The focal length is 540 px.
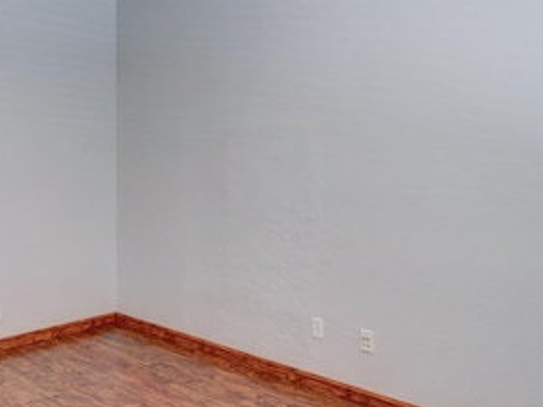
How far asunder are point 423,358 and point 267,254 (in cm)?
104

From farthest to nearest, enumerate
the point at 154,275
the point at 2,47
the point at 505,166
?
1. the point at 154,275
2. the point at 2,47
3. the point at 505,166

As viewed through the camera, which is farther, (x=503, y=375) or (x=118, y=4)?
(x=118, y=4)

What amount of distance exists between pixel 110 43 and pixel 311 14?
183 centimetres

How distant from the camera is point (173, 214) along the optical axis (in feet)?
13.1

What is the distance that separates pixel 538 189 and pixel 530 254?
0.30 metres

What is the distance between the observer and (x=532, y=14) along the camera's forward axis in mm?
2661

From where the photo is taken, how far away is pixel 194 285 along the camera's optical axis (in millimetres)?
3913

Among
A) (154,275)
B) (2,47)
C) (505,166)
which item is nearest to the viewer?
(505,166)

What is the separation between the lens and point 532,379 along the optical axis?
2776 millimetres

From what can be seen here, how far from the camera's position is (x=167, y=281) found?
4.07 metres

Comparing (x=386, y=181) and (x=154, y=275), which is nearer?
(x=386, y=181)

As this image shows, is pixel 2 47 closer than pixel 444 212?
No

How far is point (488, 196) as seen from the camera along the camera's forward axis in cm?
283

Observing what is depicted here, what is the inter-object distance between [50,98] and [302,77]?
1.90m

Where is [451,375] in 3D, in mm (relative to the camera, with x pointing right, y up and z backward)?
(837, -831, -2967)

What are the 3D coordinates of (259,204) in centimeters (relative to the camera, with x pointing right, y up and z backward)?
(-10, 0, -356)

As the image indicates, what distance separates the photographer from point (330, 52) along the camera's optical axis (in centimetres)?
321

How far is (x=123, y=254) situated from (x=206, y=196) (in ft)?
3.39

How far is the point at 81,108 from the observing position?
4040 millimetres

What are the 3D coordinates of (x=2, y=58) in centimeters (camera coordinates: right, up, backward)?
(-191, 103, -348)

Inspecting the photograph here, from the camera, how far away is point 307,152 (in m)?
3.34

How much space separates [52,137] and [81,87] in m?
0.48
